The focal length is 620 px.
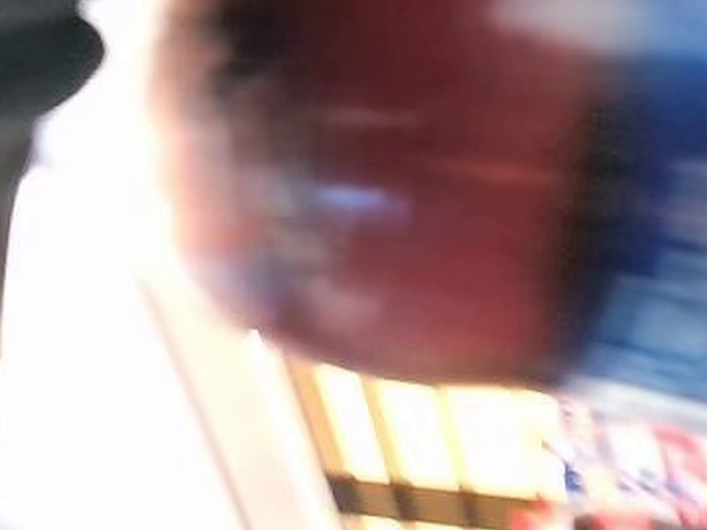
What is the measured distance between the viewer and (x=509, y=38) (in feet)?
0.268

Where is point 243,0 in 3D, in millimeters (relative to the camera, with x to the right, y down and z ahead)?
(-15, -37, 82)

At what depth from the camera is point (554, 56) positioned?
0.259 feet

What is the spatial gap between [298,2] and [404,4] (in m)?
0.014

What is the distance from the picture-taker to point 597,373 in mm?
84

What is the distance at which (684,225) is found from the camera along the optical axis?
7.8cm

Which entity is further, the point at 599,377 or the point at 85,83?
the point at 599,377

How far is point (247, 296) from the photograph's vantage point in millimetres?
89

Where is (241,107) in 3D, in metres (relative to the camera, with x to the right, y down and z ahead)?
(-0.015, -0.022, 0.083)

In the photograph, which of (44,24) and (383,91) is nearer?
(44,24)

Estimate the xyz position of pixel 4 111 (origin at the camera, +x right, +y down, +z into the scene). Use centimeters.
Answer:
(-3.5, -1.6, 5.8)

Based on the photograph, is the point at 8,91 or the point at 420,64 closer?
the point at 8,91

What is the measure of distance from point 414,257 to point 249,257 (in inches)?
0.91

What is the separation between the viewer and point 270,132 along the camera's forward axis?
8.2cm

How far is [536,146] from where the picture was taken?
3.14 inches

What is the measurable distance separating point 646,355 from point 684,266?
0.039 ft

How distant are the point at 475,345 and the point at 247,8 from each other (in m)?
0.056

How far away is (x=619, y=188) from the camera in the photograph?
78 millimetres

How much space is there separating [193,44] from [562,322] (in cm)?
6.0

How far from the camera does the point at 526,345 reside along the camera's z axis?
3.40 inches

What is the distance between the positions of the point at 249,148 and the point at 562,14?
0.043m
